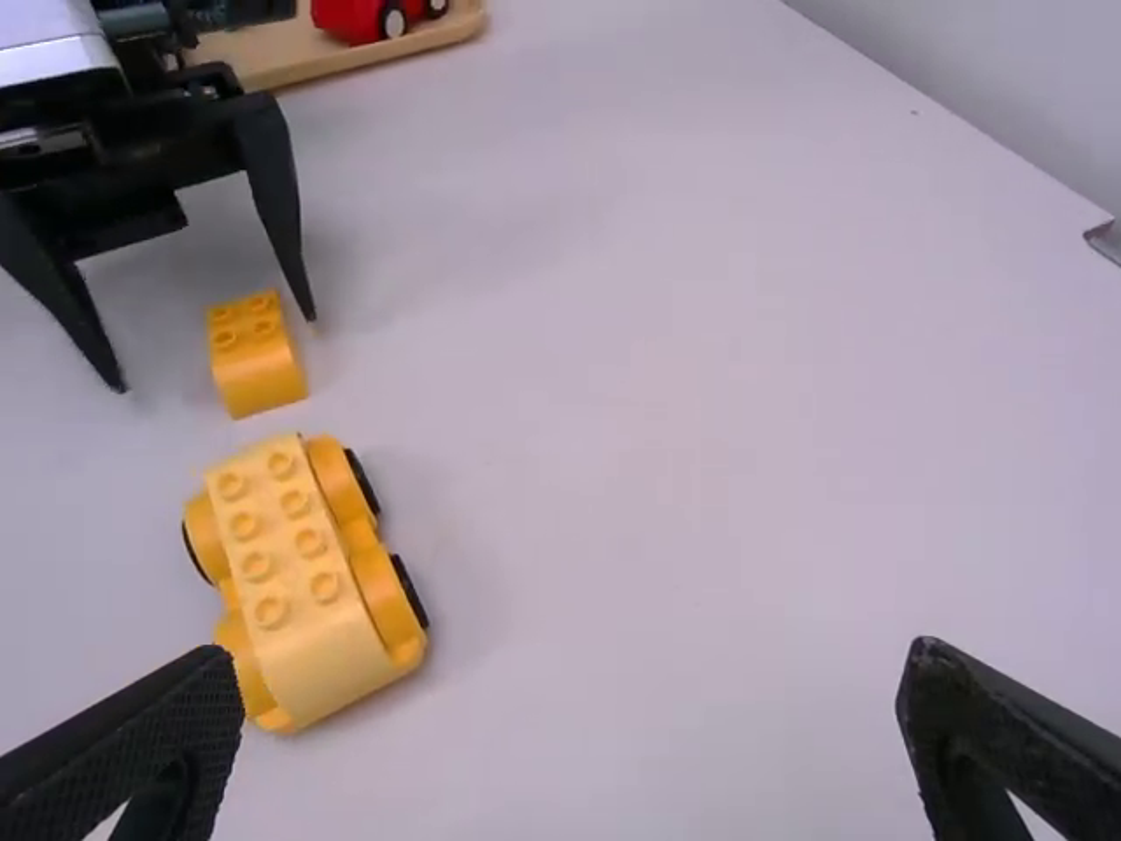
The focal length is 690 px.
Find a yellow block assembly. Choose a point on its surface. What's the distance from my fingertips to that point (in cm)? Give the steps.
Where the fingertips would meet: at (567, 680), depth: about 9.5 cm
Yellow block assembly: at (324, 621), depth: about 19.5 cm
Forward = object depth - fingertip depth = 19.5 - 9.5 = 10.0 cm
Right of the fingertips: about -6.8 cm
Down from the fingertips: about 2.0 cm
Total distance = sqrt(forward^2 + right^2 + down^2) = sqrt(10.0^2 + (-6.8)^2 + 2.0^2) = 12.3 cm
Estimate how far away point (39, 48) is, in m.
0.195
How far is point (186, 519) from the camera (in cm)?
21.8
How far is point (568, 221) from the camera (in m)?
0.354
